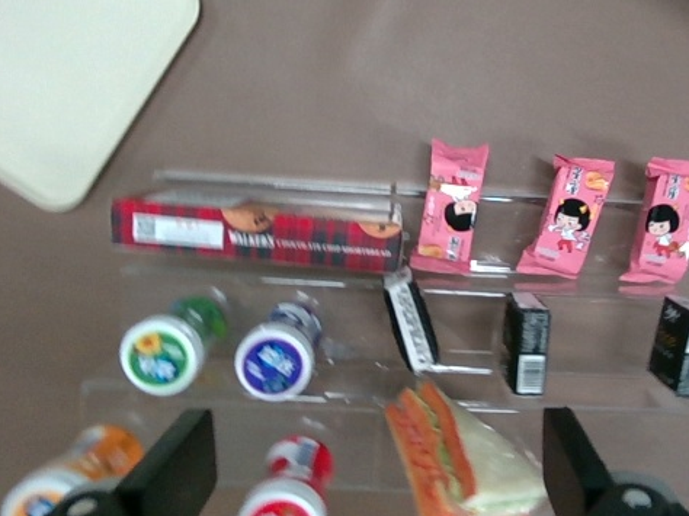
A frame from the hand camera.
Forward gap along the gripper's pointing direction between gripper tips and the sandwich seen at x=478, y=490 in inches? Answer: ~6.8 in.
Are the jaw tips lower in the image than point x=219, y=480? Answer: No.
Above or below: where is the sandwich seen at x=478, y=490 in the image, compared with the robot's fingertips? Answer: Below.
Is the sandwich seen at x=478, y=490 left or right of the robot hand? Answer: Right.
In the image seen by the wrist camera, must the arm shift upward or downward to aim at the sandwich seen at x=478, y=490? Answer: Down.
